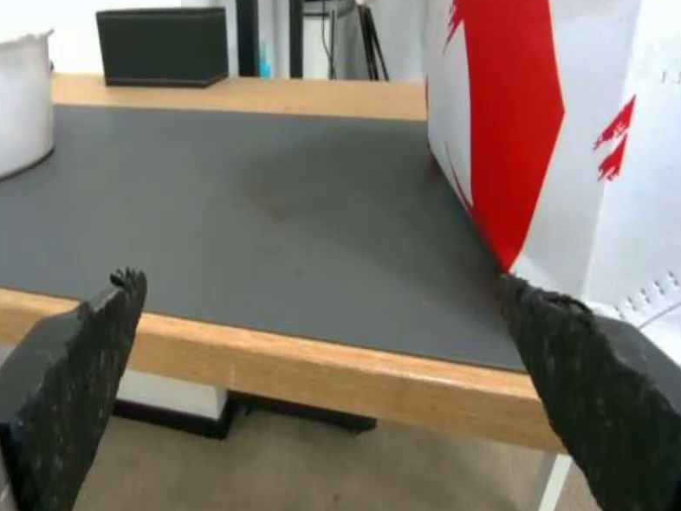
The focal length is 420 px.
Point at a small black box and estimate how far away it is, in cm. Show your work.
Location: (151, 47)
Edges: (101, 49), (226, 46)
Size in pixels = √((226 − 101)² + (49 − 46)²) = 125 px
Actual size ≈ 22.4 cm
Depth = focal length × actual size / size in pixels = 420 × 22.4 / 125 = 75.3 cm
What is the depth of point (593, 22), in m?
0.160
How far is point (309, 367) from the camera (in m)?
0.227
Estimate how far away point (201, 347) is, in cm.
24.0
